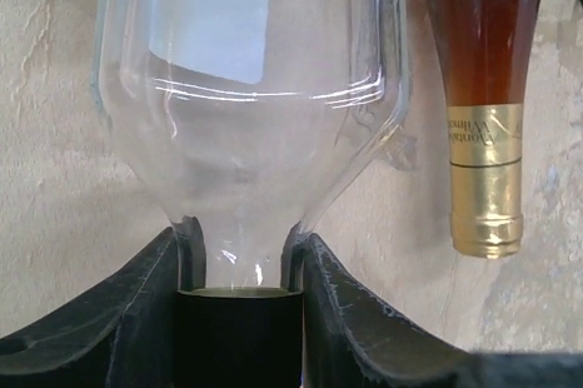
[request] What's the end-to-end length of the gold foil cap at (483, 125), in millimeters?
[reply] Roughly 62 mm.
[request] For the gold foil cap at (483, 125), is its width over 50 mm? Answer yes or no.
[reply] No.
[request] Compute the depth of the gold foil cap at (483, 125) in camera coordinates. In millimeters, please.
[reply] Roughly 215 mm.
